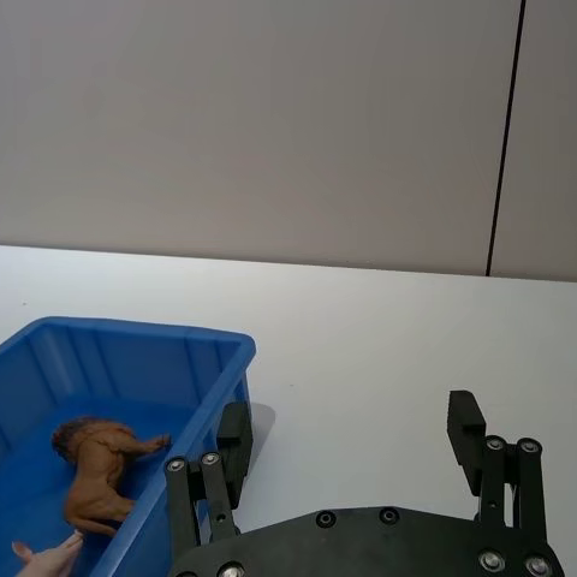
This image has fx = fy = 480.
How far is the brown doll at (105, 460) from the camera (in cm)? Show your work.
Actual size: about 6.5 cm
Endpoints: (88, 531), (115, 422)
Apparent size = sqrt((115 - 88)^2 + (531 - 422)^2) = 112 px
Depth = focal length * actual size / apparent size = 480 * 6.5 / 112 = 27.9 cm
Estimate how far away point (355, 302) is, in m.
0.495
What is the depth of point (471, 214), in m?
0.516
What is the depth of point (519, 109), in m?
0.454
